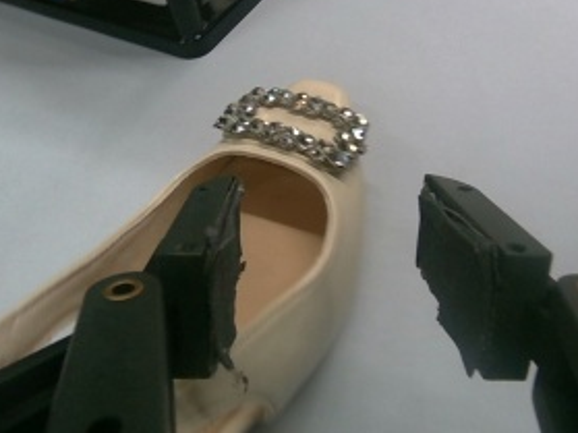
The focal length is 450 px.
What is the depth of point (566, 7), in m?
0.28
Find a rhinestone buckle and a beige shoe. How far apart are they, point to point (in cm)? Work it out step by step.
Rhinestone buckle: at (332, 156), depth ≈ 16.4 cm
Beige shoe: at (297, 168), depth ≈ 16.0 cm
Gap in the image plane ≈ 1.4 cm
Depth gap = 16.4 - 16.0 = 0.4 cm
Straight-line distance = sqrt(gap in the image plane^2 + depth gap^2) = sqrt(1.4^2 + 0.4^2) = 1.5 cm
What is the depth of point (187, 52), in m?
0.27
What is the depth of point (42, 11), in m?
0.32
